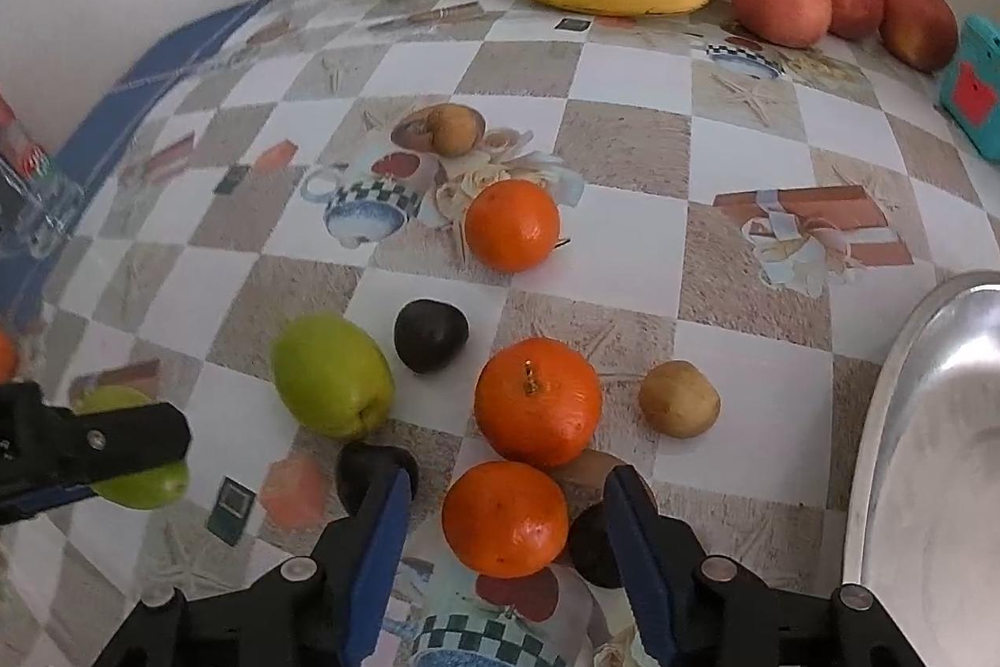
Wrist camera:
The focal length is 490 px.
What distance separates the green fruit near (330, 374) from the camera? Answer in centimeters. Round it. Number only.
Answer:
15
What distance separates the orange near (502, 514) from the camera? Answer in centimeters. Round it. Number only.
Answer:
12
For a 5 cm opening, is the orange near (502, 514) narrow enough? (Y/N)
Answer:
Y
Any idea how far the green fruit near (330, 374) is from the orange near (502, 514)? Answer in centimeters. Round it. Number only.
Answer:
7
